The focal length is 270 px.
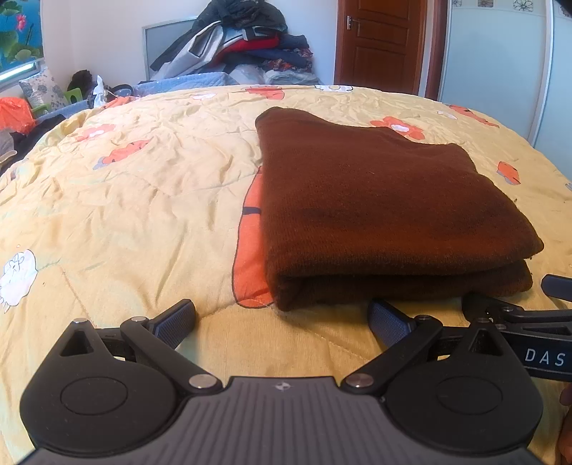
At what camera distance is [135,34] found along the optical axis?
1.716m

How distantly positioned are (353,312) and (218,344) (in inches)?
3.09

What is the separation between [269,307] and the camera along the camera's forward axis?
15.1cm

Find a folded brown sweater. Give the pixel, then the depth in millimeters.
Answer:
[386,211], 157 millimeters

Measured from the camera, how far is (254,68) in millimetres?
1713

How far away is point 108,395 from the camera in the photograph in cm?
4.7

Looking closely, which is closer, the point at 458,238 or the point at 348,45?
the point at 458,238

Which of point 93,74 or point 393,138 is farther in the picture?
point 93,74

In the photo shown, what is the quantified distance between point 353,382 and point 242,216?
0.166 m

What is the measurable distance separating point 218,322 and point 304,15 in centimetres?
262.8

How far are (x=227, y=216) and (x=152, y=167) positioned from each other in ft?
0.461

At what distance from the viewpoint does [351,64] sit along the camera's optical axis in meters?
2.095

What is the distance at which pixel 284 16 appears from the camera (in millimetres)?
1766

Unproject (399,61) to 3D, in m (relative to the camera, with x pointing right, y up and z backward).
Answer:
(1.186, 1.783, -2.060)

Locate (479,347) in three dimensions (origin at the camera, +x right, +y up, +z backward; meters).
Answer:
(0.073, -0.040, -0.072)

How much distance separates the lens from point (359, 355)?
12.8 cm

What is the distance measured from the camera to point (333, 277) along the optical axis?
0.137 metres

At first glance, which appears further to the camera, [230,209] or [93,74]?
[93,74]
